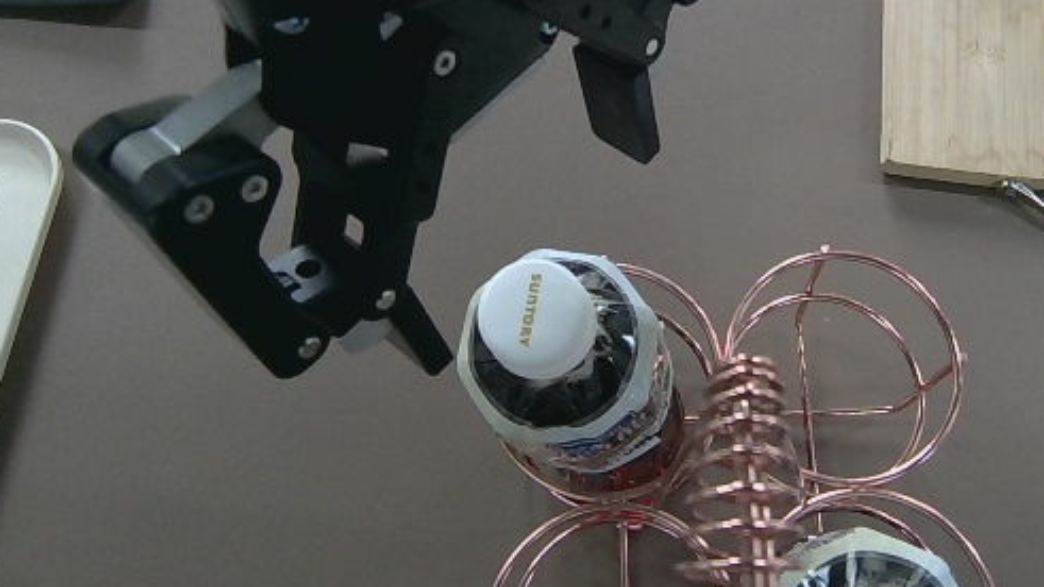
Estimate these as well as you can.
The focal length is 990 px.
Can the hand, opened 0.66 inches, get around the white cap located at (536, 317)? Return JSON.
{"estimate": false}
